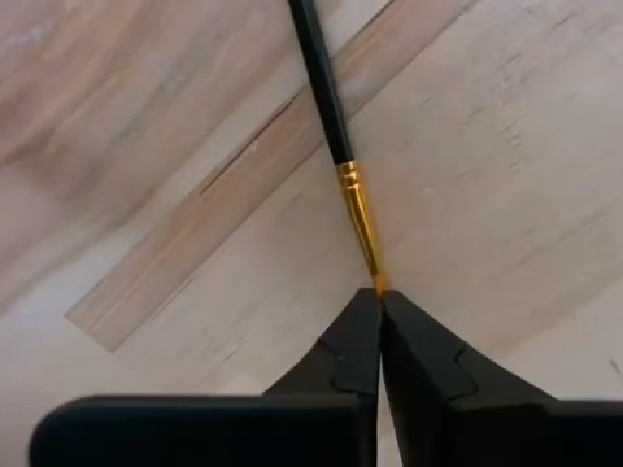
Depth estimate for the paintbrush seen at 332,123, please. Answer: It's roughly 0.082 meters from the lens.
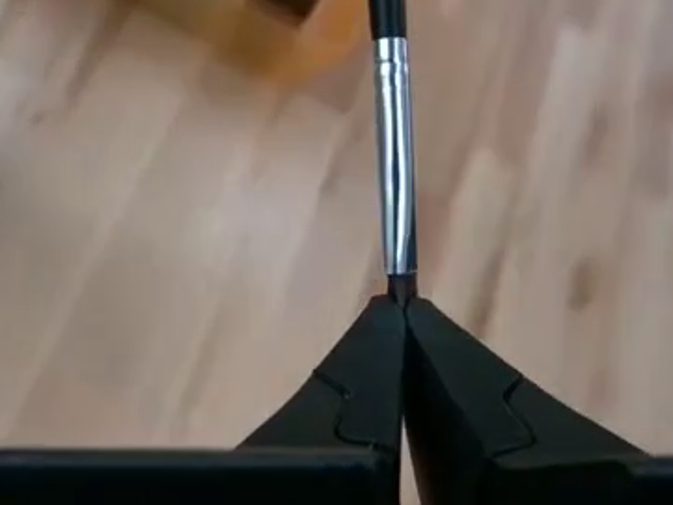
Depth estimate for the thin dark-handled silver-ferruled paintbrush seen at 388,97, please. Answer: It's roughly 0.105 meters from the lens.
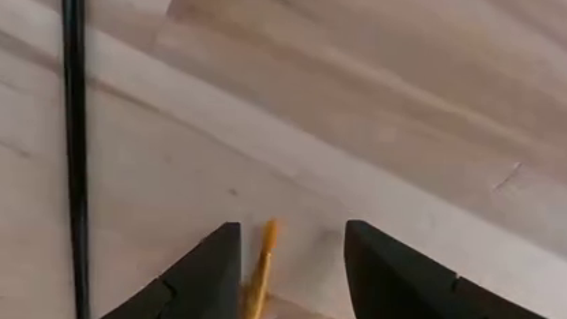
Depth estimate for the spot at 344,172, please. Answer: It's roughly 0.111 meters from the lens.
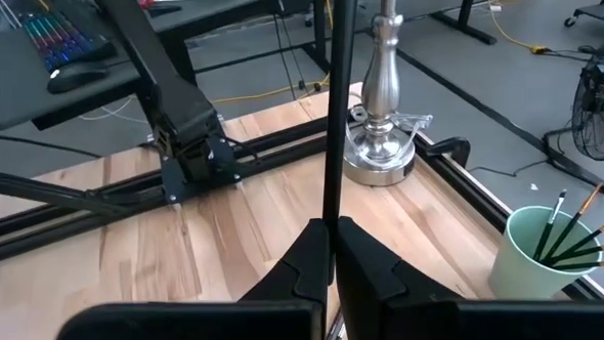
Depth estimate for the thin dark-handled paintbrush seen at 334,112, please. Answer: It's roughly 0.093 meters from the lens.
